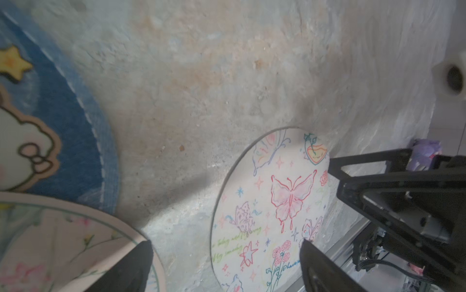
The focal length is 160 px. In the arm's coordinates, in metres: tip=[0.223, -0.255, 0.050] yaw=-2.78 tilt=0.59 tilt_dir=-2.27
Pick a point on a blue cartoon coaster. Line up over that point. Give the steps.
Blue cartoon coaster: at (59, 161)
Where the gripper would land: (203, 210)
Error right in the picture ≈ -0.076 m
Error up in the picture ≈ 0.048 m
Picture right, in the arm's axes = (cos(yaw), sin(yaw)) = (cos(-2.78), sin(-2.78)) = (-0.935, -0.354)
Picture up, in the arm's axes = (-sin(yaw), cos(yaw)) = (0.354, -0.935)
Move = error right × picture right + error up × picture up = -0.076 × (-0.935, -0.354) + 0.048 × (0.354, -0.935) = (0.088, -0.018) m
Target = tip + move = (0.223, -0.255) + (0.088, -0.018) = (0.311, -0.273) m
Length of the move = √(0.088² + (-0.018)²) = 0.090 m
Lined up to begin with (within 0.02 m)? 0.090 ≥ 0.02, so no
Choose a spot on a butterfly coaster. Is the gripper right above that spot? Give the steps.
Butterfly coaster: at (274, 196)
Where the gripper would land: (203, 210)
Error right in the picture ≈ 0.076 m
Error up in the picture ≈ -0.007 m (measured parallel to the ground, though from here the point appears above the landing spot)
Picture right, in the arm's axes = (cos(yaw), sin(yaw)) = (cos(-2.78), sin(-2.78)) = (-0.935, -0.354)
Picture up, in the arm's axes = (-sin(yaw), cos(yaw)) = (0.354, -0.935)
Move = error right × picture right + error up × picture up = 0.076 × (-0.935, -0.354) + (-0.007) × (0.354, -0.935) = (-0.074, -0.020) m
Target = tip + move = (0.223, -0.255) + (-0.074, -0.020) = (0.149, -0.275) m
Length of the move = √((-0.074)² + (-0.020)²) = 0.077 m
Lined up (within 0.02 m)? 0.077 ≥ 0.02, so no
